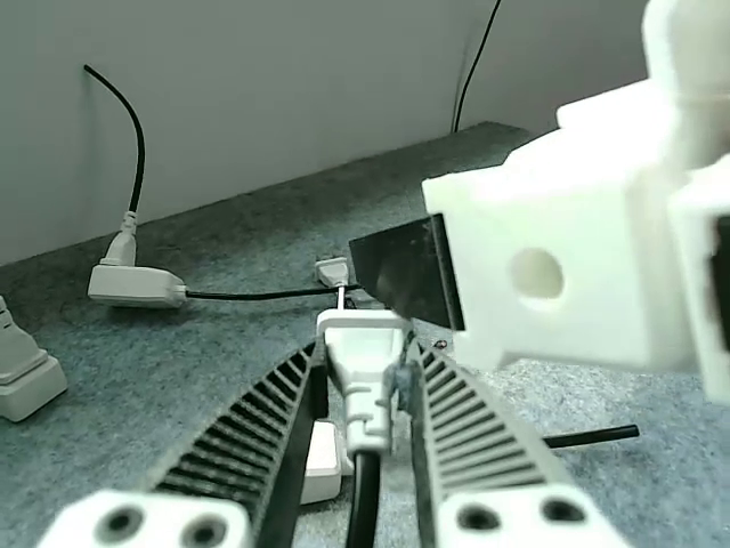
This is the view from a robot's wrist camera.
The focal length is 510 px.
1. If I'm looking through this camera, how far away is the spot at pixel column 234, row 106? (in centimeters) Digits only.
44.6
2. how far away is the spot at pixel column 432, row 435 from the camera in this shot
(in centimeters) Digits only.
9.0
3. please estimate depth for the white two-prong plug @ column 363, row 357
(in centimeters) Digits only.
11.6
